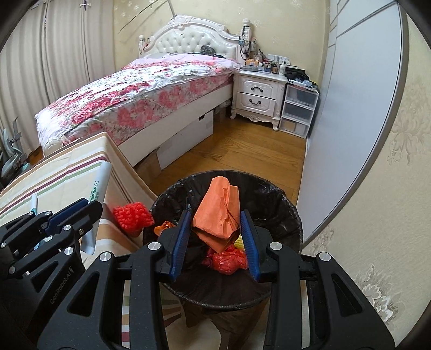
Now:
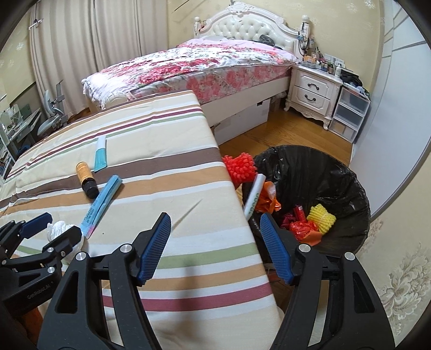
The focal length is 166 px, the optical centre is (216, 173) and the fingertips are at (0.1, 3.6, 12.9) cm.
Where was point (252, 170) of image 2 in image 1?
[140, 218]
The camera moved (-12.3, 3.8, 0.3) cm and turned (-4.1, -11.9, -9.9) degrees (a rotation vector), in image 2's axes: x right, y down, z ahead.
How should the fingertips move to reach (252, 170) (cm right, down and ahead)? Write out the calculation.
Match in image 1: (140, 218)
Lens distortion: too large to triangulate
Estimated depth ≈ 23.7 cm
Right of the camera ≈ 5.3 cm
Down from the camera ≈ -0.5 cm
Offset = (right, down, depth) - fingertips = (5.3, -0.5, 23.7) - (0.1, 3.6, 12.9) = (5.2, -4.1, 10.8) cm
Would the fingertips close on that exact spot? no
